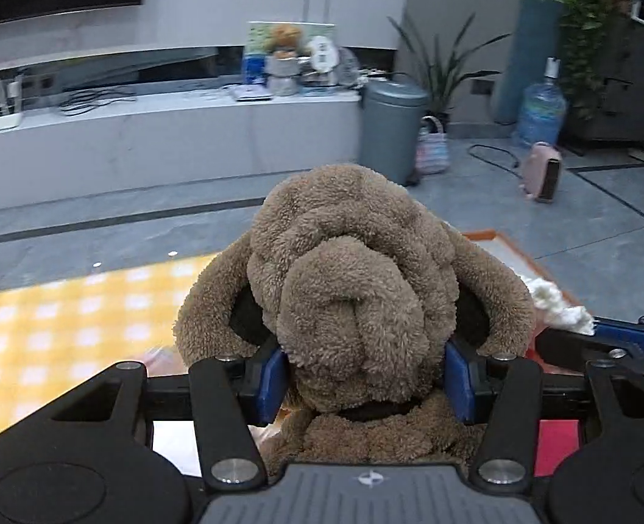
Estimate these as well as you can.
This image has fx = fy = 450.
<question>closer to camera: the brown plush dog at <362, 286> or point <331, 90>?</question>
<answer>The brown plush dog at <362, 286></answer>
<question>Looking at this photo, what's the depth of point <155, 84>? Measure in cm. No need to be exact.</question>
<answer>158 centimeters</answer>
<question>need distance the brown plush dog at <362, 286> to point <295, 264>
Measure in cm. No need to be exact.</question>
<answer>2 centimeters</answer>
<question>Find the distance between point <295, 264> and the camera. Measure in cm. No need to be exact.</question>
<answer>11 centimeters</answer>
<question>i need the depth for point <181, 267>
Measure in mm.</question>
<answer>553 millimeters</answer>
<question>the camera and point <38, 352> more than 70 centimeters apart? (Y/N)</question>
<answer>N</answer>
